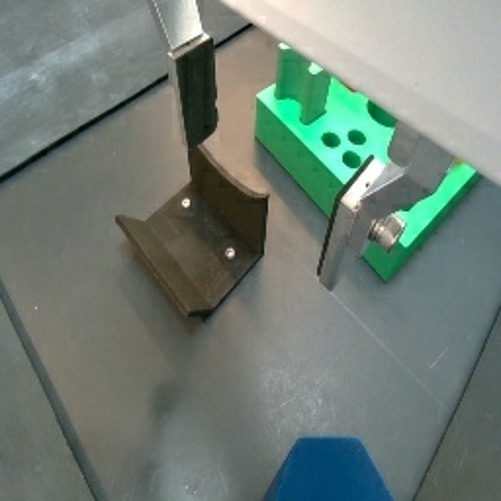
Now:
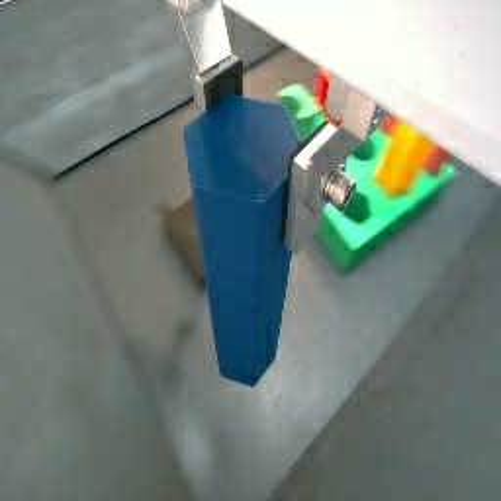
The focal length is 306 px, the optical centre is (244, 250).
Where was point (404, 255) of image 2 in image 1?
[460, 246]
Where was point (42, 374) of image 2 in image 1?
out of view
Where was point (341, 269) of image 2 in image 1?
[383, 278]
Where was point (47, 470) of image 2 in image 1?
out of view
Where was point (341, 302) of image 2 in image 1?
[390, 322]
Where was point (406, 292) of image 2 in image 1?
[474, 296]
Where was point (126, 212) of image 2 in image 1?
[75, 232]
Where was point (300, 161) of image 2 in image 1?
moved
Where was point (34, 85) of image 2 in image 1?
out of view
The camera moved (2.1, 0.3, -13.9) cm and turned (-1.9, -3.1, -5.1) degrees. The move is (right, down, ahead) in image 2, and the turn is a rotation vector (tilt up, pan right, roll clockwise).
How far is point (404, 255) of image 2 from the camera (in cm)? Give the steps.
In image 1: (460, 246)
Lens distortion: small
With the camera's turn undone = (460, 246) rotated by (1.9, 3.1, 5.1) degrees = (486, 256)
Disparity in x = 486 - 404 = 82 px
Pixels from centre = 486 - 244 = 242 px
Depth = (focal length * move right - pixels from centre * move ahead) / disparity = (306 * 2.1 - 242 * (-13.9)) / 82 = (642.6 - (-3363.8)) / 82 = 4006.4 / 82 = 48.9 cm
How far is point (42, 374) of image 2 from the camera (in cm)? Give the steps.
In image 1: out of view, so can't triangulate
Depth by eye ~ 31.0 cm
